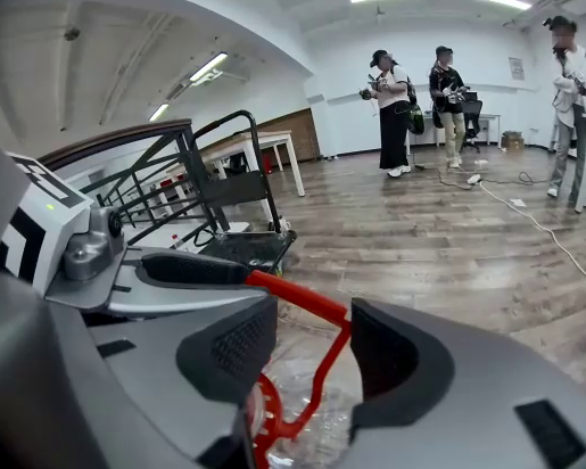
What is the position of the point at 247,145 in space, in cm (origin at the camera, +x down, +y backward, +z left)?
(-62.2, -109.9, 33.4)

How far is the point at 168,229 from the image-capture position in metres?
2.00

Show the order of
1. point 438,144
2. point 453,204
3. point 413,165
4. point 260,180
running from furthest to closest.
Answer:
point 438,144
point 413,165
point 453,204
point 260,180

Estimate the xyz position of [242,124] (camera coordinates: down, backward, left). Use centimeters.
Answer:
(-314.4, -432.1, 153.1)

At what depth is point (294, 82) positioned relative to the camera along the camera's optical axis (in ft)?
10.85

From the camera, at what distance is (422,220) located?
940mm

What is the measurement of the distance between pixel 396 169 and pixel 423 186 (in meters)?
0.52

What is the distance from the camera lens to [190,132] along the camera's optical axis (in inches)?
39.97

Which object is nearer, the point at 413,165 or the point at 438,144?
the point at 413,165

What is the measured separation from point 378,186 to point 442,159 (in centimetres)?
157.4

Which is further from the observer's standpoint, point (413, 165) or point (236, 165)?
point (236, 165)

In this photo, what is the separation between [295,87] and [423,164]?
359.3 centimetres

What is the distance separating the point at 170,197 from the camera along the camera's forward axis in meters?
5.46

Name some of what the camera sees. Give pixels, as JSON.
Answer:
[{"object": "red bar", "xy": [303, 303]}]

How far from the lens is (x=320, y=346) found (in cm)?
54.1

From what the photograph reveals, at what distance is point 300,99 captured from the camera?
138.24 inches

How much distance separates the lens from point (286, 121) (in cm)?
401.4

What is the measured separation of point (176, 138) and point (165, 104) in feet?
14.55
